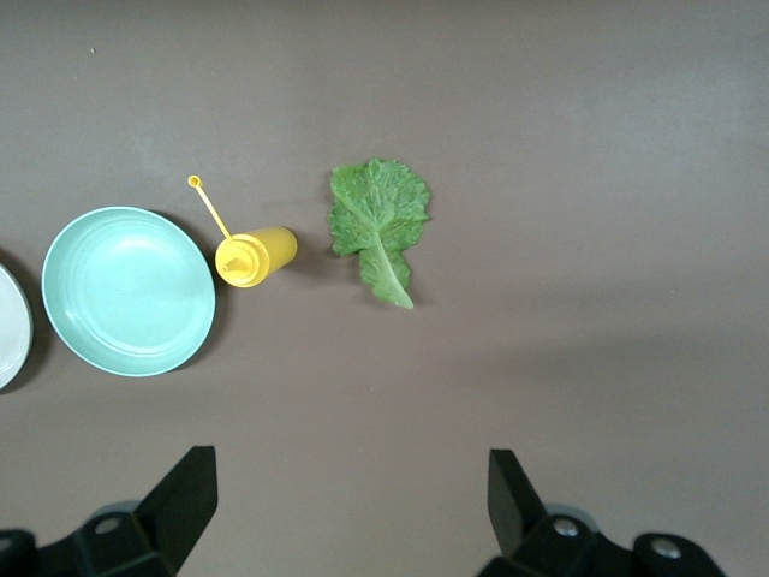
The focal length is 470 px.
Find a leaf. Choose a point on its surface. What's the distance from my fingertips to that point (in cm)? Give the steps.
Where the fingertips would meet: at (356, 459), depth ≈ 16.4 cm
Leaf: at (377, 216), depth ≈ 51.8 cm
Forward = object depth - fingertip depth = 51.8 - 16.4 = 35.4 cm
Right of the fingertips ≈ 0.0 cm
Down from the fingertips ≈ -14.1 cm
Total distance = √(forward² + right² + down²) = √(35.4² + 0.0² + (-14.1)²) = 38.1 cm
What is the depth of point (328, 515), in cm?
60.6
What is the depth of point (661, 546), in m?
0.095
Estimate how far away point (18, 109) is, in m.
0.518
